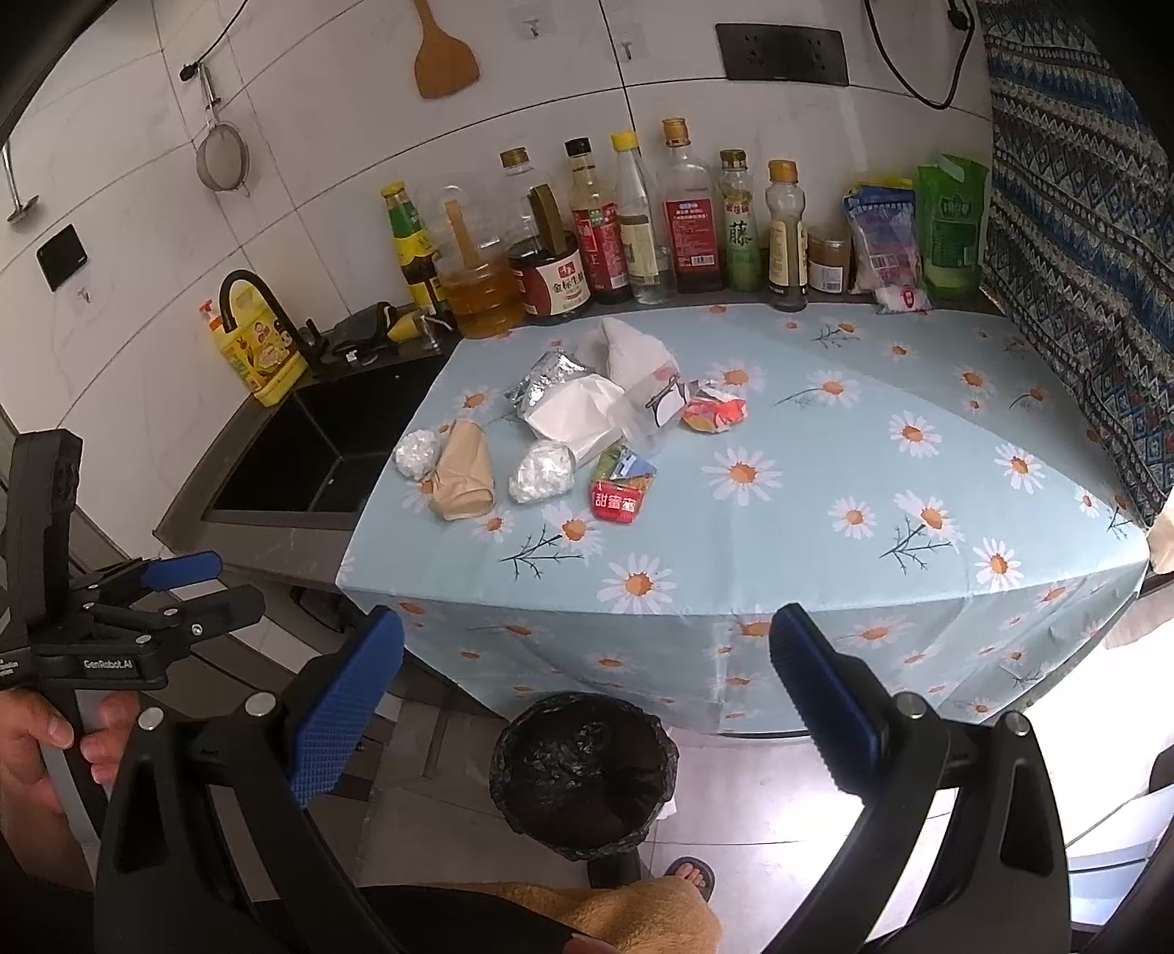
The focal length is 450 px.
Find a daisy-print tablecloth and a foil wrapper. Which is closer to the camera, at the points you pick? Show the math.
Daisy-print tablecloth: at (807, 478), depth ≈ 34.6 cm
Foil wrapper: at (543, 382), depth ≈ 43.3 cm
Comparison: 34.6 < 43.3
Closer to the camera: daisy-print tablecloth
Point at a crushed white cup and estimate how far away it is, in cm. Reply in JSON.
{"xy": [577, 414], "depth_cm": 41.2}
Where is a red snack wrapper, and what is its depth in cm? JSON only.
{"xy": [621, 495], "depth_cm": 36.1}
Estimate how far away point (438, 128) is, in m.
0.476
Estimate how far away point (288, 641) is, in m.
0.801
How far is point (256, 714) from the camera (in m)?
0.061
